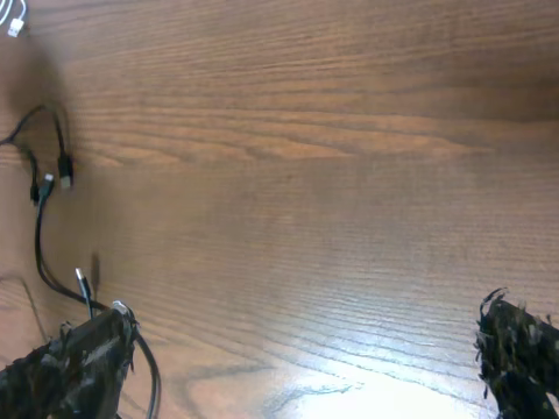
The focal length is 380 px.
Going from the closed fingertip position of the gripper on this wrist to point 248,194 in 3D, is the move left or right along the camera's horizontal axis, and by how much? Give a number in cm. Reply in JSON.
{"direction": "left", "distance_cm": 3.2}

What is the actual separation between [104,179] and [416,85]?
13.86 inches

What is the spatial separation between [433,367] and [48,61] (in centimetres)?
59.3

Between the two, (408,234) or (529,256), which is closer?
(529,256)

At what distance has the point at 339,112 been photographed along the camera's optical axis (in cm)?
32.0

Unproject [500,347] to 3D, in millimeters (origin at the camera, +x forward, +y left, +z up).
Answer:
(80, -48, -30)

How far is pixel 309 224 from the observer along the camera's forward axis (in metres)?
0.321

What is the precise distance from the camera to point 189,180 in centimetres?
38.7

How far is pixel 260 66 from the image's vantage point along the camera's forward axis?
364mm

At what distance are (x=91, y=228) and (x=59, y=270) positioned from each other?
2.76 inches

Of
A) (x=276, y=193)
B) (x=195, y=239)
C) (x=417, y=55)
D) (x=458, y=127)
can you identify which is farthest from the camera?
(x=195, y=239)

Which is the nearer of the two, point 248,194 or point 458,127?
point 458,127

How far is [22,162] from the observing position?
52.4 cm

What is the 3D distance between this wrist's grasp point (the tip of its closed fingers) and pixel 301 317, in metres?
0.226

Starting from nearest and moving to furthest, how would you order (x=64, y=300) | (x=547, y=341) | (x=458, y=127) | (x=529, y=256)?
(x=547, y=341)
(x=529, y=256)
(x=458, y=127)
(x=64, y=300)

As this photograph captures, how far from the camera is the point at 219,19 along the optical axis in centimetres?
39.6

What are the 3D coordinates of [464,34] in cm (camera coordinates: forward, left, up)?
(28.0, -14.1, 13.4)

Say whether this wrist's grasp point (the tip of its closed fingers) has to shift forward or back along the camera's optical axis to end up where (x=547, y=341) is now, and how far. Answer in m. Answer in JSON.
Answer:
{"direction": "back", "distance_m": 0.026}

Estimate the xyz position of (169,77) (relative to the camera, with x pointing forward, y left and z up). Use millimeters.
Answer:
(418, 120, 145)

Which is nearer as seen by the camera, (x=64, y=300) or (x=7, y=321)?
(x=64, y=300)

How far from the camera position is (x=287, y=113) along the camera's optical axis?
344 mm

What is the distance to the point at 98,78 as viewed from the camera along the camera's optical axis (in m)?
0.474

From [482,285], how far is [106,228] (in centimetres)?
38.1

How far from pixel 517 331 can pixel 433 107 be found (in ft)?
0.796

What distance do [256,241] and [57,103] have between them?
0.358m

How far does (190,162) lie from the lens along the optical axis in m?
0.389

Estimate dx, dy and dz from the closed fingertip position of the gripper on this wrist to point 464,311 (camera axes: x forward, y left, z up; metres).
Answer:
(0.163, -0.125, -0.037)
